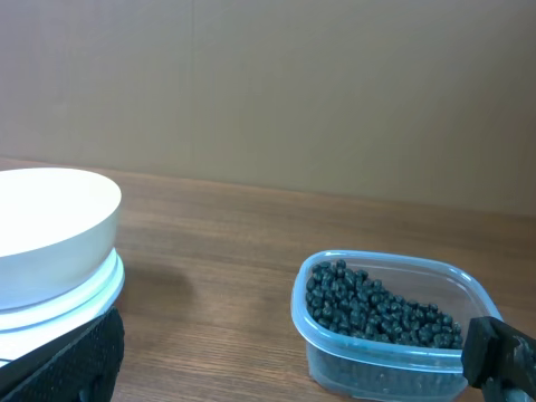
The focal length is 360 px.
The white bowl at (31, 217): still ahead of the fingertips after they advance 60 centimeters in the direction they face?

nope

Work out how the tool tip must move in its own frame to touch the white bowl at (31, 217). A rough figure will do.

28 centimeters to the left, then 10 centimeters down, then 26 centimeters forward

